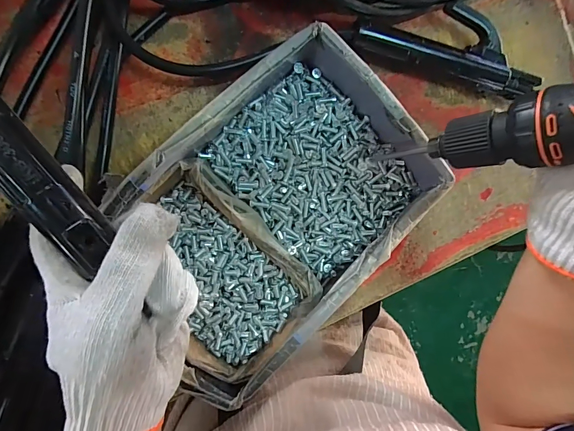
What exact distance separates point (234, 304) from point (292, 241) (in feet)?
0.23

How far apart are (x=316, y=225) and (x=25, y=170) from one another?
20.3 centimetres

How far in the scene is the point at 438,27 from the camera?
1.135 ft

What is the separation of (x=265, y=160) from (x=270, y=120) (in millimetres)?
34

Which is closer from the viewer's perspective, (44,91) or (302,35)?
(302,35)

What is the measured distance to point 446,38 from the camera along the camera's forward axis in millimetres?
348

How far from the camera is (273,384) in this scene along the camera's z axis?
31.9cm

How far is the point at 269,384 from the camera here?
1.046 ft

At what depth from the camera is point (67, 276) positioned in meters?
0.20

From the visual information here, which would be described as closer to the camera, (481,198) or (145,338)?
(145,338)

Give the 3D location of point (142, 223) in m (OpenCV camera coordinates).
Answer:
(-0.080, 0.004, 0.191)

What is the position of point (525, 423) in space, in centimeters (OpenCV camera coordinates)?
(17.8, 15.6, 26.0)

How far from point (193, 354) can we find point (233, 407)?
4.7 centimetres

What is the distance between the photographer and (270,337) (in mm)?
289

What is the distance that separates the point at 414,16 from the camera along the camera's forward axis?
329 mm

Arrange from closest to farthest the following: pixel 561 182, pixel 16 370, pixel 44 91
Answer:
pixel 561 182, pixel 16 370, pixel 44 91

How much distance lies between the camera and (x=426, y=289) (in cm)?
115.3

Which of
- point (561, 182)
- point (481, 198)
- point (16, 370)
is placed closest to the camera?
point (561, 182)

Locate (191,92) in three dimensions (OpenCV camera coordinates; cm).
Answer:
(-8.4, -10.8, 30.4)

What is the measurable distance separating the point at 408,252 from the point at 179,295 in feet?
0.76

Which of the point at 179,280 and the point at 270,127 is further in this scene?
the point at 270,127

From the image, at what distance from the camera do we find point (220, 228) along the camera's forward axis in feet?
0.92
